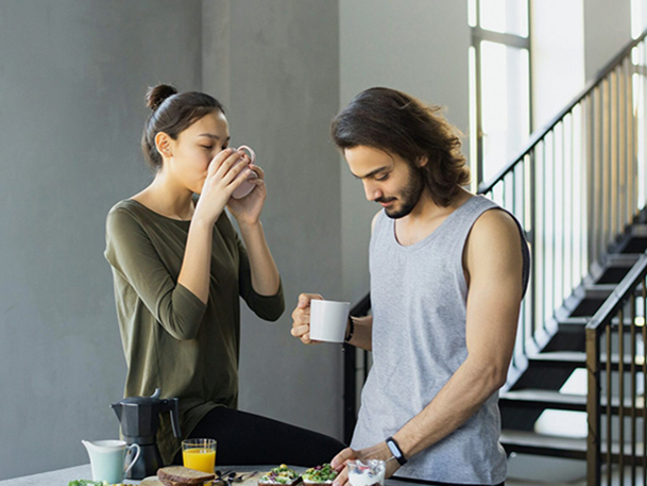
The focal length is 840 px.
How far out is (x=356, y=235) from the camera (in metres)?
4.32

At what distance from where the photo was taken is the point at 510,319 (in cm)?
158

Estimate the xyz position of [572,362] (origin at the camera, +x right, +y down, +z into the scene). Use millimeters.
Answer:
(1286, 616, 4328)

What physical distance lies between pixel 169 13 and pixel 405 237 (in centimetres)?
206

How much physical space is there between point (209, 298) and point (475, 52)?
424cm

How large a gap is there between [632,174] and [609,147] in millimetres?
391

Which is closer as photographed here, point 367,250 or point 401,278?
point 401,278

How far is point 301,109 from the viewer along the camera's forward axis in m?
3.87

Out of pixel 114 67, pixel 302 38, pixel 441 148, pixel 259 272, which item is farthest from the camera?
pixel 302 38

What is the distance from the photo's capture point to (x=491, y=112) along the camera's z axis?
19.1ft

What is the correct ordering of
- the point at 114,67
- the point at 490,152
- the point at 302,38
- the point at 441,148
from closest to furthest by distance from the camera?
the point at 441,148 < the point at 114,67 < the point at 302,38 < the point at 490,152

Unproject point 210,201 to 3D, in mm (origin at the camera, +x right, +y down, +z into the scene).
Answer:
(-249, -92, 1847)

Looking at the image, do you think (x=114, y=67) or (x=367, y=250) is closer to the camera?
(x=114, y=67)

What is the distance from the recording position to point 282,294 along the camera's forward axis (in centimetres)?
214

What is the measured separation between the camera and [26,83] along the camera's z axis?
292cm

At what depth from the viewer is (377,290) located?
1.82 m

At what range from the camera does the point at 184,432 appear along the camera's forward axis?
1.83 meters

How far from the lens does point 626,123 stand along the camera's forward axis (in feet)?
17.6

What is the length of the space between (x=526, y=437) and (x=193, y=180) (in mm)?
2686

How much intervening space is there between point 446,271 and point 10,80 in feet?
6.29

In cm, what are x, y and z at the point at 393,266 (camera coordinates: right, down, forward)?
(15, 5, 177)

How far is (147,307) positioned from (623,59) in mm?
4200

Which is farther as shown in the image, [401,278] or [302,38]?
[302,38]
